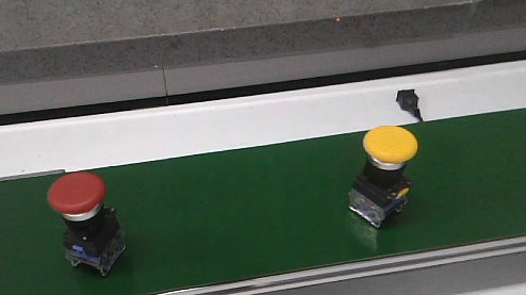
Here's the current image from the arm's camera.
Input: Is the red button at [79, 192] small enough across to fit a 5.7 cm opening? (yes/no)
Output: yes
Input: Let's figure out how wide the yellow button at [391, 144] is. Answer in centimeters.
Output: 3.8 cm wide.
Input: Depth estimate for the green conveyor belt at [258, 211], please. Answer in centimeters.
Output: Depth: 43.7 cm.
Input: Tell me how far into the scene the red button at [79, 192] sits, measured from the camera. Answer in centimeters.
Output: Depth: 35.4 cm.
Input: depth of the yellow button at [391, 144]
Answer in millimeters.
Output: About 377 mm.
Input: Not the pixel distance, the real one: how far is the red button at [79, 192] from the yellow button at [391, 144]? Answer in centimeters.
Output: approx 22.2 cm
